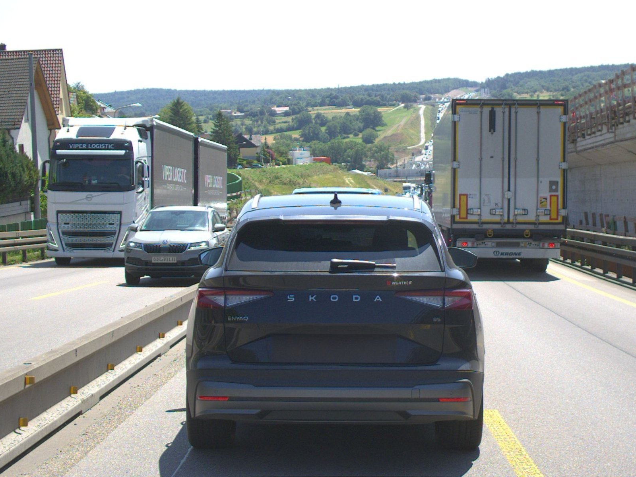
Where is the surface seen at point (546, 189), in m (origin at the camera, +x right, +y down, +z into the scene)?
(5.04, -1.09, 30.01)

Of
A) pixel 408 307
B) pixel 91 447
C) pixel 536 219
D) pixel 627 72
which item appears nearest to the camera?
pixel 408 307

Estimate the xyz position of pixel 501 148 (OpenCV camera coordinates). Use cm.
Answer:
(405, -197, 3004)

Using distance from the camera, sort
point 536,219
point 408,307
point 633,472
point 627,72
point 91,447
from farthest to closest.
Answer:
point 627,72 > point 536,219 > point 91,447 > point 633,472 > point 408,307

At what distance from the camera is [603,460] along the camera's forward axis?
834cm

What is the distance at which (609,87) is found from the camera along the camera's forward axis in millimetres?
49309

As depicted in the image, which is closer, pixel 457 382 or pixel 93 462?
pixel 457 382

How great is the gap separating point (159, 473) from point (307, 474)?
2.78 ft

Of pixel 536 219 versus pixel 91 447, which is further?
pixel 536 219

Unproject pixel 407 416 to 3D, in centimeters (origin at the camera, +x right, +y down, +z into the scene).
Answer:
(48, 95, 734)

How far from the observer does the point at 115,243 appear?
121 ft

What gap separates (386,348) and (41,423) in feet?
7.96

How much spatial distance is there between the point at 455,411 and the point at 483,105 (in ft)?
76.0

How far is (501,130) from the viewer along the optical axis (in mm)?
30051

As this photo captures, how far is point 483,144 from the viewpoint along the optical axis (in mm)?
30053

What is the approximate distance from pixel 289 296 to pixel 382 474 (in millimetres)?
1289

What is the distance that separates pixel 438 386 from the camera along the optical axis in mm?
7400

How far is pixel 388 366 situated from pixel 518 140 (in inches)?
910

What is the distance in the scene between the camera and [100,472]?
800 cm

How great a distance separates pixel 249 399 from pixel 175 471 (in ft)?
2.46

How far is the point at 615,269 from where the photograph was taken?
32.5 meters

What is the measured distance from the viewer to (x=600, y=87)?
5131cm

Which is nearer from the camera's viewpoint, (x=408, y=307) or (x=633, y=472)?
(x=408, y=307)
